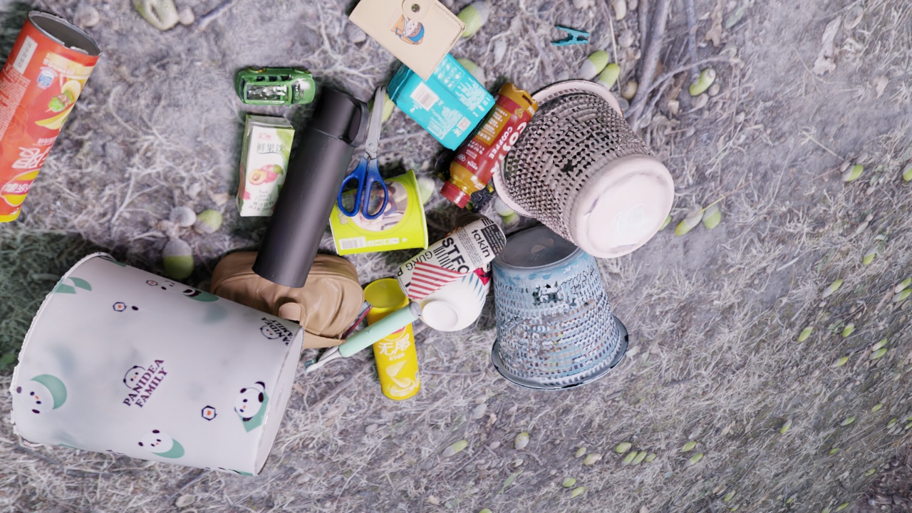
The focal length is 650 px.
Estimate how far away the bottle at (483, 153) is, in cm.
88.8
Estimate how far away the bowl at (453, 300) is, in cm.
100.5
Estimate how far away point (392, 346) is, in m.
1.007
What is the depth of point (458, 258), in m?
0.898
